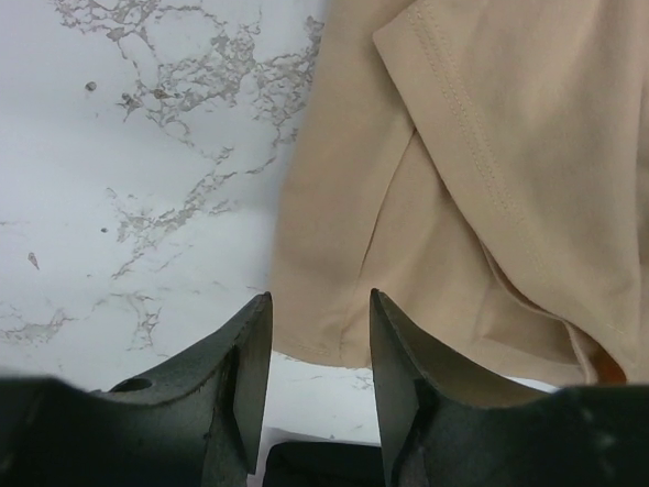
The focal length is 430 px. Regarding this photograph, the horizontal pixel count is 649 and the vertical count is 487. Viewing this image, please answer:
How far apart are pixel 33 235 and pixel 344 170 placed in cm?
20.0

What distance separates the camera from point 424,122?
0.559 ft

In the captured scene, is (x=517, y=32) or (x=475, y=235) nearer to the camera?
(x=517, y=32)

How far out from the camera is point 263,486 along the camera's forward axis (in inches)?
11.77

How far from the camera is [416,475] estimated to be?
2.91 inches

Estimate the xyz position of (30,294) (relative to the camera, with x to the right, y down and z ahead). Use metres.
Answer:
(-0.194, 0.033, 0.282)

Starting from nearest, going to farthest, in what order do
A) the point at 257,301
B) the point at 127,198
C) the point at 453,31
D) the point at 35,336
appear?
the point at 257,301, the point at 453,31, the point at 127,198, the point at 35,336

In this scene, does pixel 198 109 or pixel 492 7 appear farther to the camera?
pixel 198 109

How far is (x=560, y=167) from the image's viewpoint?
16.9 centimetres

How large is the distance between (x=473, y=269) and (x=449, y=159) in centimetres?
5.1

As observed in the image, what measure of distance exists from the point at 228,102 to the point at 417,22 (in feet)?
0.295

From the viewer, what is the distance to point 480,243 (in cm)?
18.7

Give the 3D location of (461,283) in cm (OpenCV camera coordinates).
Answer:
(6.1, 1.8, 19.2)

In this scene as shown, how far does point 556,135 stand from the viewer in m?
0.166

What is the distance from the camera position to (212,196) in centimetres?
22.3

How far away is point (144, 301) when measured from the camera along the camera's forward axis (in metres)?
0.266

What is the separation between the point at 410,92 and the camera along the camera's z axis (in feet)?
0.545

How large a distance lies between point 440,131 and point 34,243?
0.799 ft

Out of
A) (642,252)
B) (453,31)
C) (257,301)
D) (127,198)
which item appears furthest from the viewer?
(127,198)

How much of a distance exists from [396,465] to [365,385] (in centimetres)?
17.9

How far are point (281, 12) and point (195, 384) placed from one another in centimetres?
15.7

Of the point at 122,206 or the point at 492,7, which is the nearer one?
the point at 492,7

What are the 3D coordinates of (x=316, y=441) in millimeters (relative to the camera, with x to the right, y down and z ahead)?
(-6, 139, 300)
